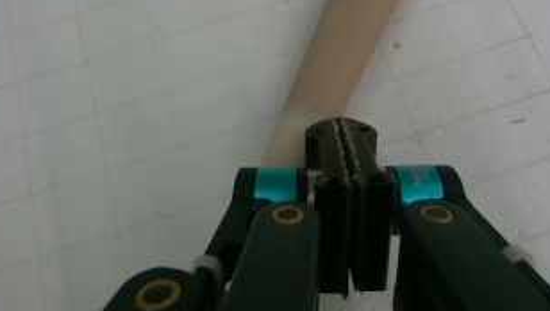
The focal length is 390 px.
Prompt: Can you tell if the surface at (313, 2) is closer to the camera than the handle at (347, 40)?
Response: no

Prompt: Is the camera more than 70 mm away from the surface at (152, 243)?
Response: yes

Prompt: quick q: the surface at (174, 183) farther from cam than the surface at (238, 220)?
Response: yes

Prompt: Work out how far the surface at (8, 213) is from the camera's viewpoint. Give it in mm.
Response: about 123 mm

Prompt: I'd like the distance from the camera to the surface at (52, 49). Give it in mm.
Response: about 135 mm

